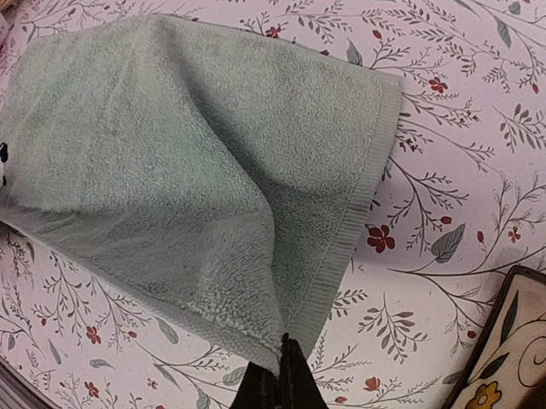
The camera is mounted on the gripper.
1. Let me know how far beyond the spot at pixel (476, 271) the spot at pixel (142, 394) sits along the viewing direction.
2.6 cm
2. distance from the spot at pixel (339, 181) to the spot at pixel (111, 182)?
16.9 cm
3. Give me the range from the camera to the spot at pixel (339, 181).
18.5 cm
